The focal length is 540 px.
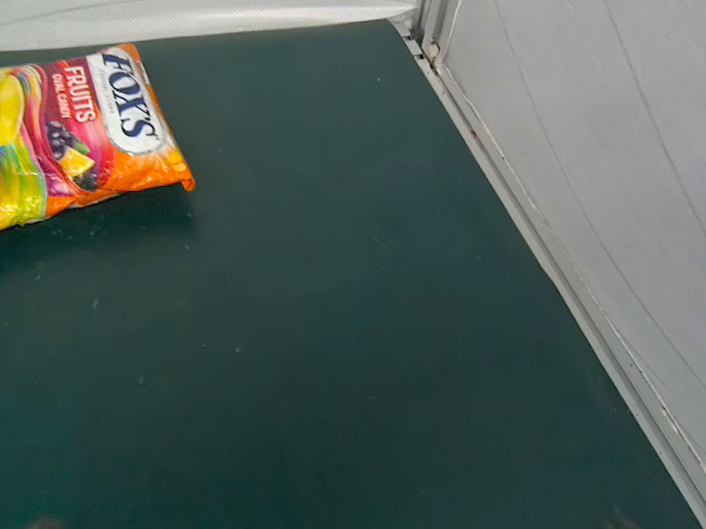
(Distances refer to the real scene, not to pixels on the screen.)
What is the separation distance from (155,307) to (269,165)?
135mm

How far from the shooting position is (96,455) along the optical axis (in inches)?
10.11

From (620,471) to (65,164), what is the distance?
352 millimetres

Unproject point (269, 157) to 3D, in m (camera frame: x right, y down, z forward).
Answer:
(-0.062, -0.074, 0.396)

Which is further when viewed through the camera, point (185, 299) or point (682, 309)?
point (682, 309)

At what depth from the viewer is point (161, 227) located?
0.344 metres

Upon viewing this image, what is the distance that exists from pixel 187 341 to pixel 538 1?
35.6 centimetres

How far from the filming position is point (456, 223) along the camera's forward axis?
385mm

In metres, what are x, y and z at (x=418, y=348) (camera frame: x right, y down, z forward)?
(0.038, 0.046, 0.320)

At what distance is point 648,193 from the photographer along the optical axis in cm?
36.2

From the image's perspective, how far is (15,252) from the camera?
1.034 ft

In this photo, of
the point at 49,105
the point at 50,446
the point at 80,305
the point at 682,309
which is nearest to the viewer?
the point at 50,446

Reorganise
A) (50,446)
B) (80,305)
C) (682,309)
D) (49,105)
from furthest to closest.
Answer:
(682,309), (49,105), (80,305), (50,446)

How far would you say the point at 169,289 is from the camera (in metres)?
0.317

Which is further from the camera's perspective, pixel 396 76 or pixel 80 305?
pixel 396 76

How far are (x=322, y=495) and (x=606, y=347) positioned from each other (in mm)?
239

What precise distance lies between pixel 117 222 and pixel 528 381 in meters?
0.270

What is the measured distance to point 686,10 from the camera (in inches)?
12.42

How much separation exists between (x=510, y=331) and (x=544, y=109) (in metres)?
0.193

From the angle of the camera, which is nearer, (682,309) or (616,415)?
(616,415)

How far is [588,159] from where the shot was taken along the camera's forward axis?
0.406m

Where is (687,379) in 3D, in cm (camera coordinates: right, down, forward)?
(21.0, 6.7, 35.9)

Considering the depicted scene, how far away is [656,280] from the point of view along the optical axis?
0.369m
